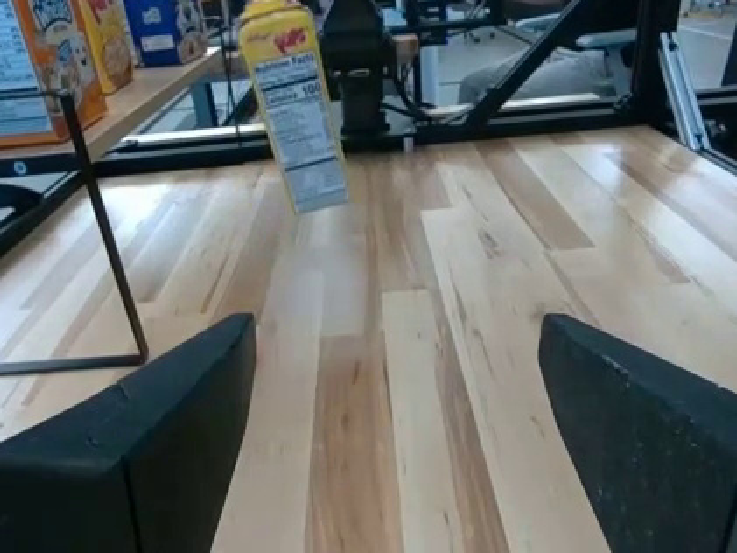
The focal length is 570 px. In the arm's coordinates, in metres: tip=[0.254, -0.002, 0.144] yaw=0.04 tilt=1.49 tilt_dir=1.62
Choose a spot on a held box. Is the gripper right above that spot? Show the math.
Held box: at (289, 98)
Where the gripper would land: below the picture
Gap right in the picture: about -0.045 m
Gap up in the picture: about 0.239 m
Picture right, in the arm's axes = (cos(yaw), sin(yaw)) = (cos(0.04), sin(0.04)) = (0.999, 0.040)
Picture up, in the arm's axes = (-sin(yaw), cos(yaw)) = (-0.040, 0.999)
Move = gap right * picture right + gap up * picture up = -0.045 * (0.999, 0.040) + 0.239 * (-0.040, 0.999) = (-0.055, 0.237) m
Target = tip + move = (0.254, -0.002) + (-0.055, 0.237) = (0.199, 0.235) m
Length of the move = sqrt((-0.055)^2 + 0.237^2) = 0.243 m
Lined up (within 0.02 m)? 0.243 >= 0.02, so no
